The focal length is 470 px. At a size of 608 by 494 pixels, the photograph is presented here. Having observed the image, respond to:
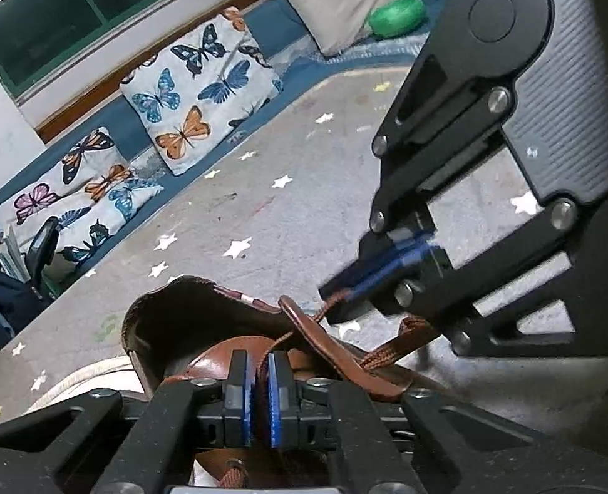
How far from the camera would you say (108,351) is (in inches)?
15.22

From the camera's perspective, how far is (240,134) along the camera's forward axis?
1.66 m

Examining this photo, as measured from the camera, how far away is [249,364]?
0.443ft

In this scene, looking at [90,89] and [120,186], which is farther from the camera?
[90,89]

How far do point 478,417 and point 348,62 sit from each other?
1.90m

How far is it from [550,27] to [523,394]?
0.528 feet

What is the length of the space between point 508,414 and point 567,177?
0.428ft

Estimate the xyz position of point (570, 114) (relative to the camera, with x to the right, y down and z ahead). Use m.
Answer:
(0.070, -0.034, 0.104)

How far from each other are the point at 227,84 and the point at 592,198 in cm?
182.1

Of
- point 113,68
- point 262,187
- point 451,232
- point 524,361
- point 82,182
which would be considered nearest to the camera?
point 524,361

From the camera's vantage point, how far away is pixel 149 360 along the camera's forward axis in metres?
0.24

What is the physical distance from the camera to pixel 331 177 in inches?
17.34

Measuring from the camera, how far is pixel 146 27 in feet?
7.49

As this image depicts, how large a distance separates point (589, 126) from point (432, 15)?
1.94 metres

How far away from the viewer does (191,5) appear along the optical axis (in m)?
2.37

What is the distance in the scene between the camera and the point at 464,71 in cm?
13.1

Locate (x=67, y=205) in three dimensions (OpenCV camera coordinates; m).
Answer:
(-0.877, -0.157, 1.573)

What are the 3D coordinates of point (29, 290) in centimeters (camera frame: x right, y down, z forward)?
(-74.5, 11.9, 110.5)

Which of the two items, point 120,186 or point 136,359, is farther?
point 120,186

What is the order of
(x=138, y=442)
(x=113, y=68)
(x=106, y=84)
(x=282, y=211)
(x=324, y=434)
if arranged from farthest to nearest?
1. (x=113, y=68)
2. (x=106, y=84)
3. (x=282, y=211)
4. (x=324, y=434)
5. (x=138, y=442)

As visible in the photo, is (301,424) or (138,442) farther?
(301,424)

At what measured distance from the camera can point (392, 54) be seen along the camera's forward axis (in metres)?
1.65

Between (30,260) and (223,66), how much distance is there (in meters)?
1.08
